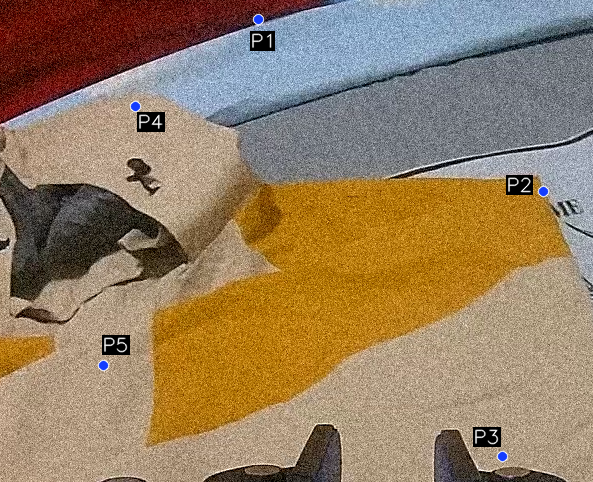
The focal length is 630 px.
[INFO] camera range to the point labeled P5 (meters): 0.355
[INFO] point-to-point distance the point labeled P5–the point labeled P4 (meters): 0.300
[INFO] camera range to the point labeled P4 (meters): 0.578
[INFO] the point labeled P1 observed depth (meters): 0.678
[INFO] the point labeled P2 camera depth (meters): 0.369
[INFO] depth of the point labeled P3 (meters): 0.232
